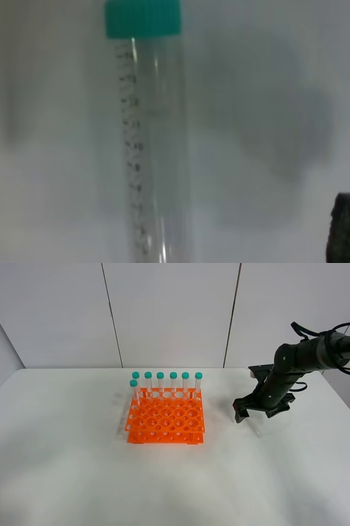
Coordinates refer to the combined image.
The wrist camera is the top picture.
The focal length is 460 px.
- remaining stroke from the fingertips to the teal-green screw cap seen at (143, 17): 0.04 metres
